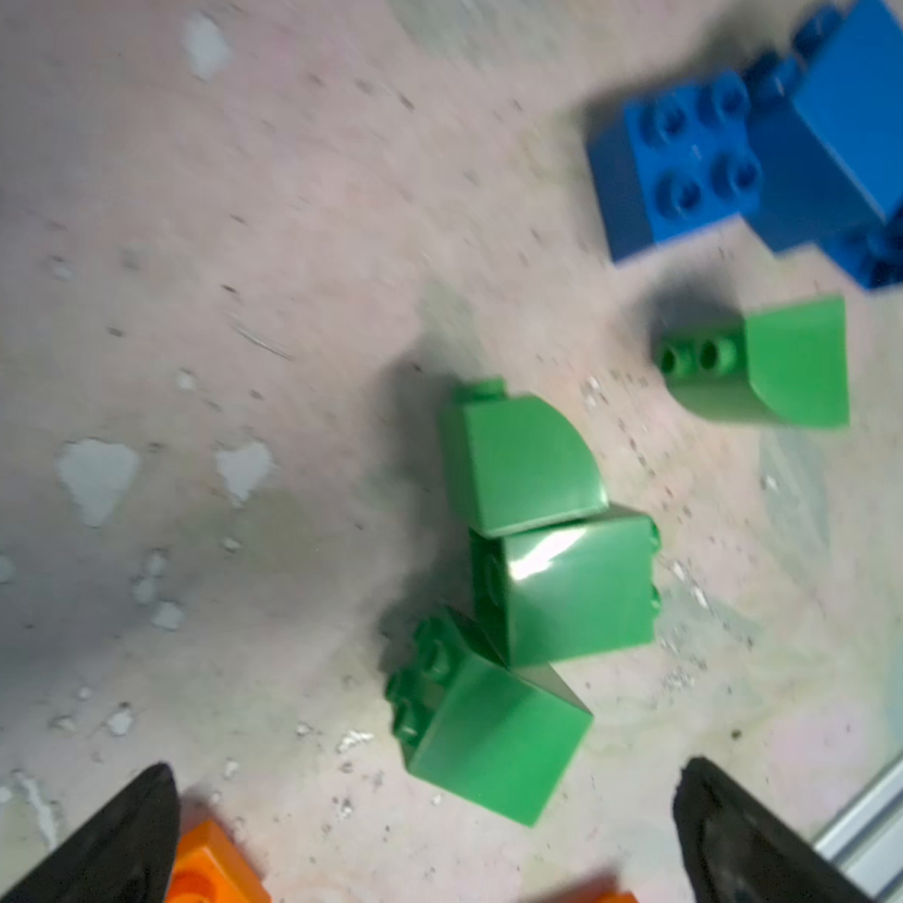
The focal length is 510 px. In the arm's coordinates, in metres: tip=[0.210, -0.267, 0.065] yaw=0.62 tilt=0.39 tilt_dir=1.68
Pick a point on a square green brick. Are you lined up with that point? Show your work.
Square green brick: pixel (492, 726)
Going straight down, the gripper lands at: (381, 645)
Error right in the image: about 0.023 m
Error up in the image: about -0.008 m
Image right, in the arm's axes = (cos(yaw), sin(yaw)) = (cos(0.62), sin(0.62)) = (0.814, 0.581)
Image up, in the arm's axes = (-sin(yaw), cos(yaw)) = (-0.581, 0.814)
Move = error right * image right + error up * image up = 0.023 * (0.814, 0.581) + (-0.008) * (-0.581, 0.814) = (0.023, 0.007) m
Goal = tip + move = (0.210, -0.267) + (0.023, 0.007) = (0.233, -0.260) m
Distance to move = sqrt(0.023^2 + 0.007^2) = 0.024 m
Lined up (within 0.02 m)? 0.024 >= 0.02, so no
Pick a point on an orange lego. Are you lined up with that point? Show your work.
Orange lego: pixel (211, 872)
Going straight down, the gripper lands at: (381, 645)
Error right in the image: about -0.047 m
Error up in the image: about -0.051 m
Image right, in the arm's axes = (cos(yaw), sin(yaw)) = (cos(0.62), sin(0.62)) = (0.814, 0.581)
Image up, in the arm's axes = (-sin(yaw), cos(yaw)) = (-0.581, 0.814)
Move = error right * image right + error up * image up = -0.047 * (0.814, 0.581) + (-0.051) * (-0.581, 0.814) = (-0.009, -0.069) m
Goal = tip + move = (0.210, -0.267) + (-0.009, -0.069) = (0.201, -0.336) m
Distance to move = sqrt((-0.009)^2 + (-0.069)^2) = 0.070 m
Lined up (within 0.02 m)? 0.070 >= 0.02, so no
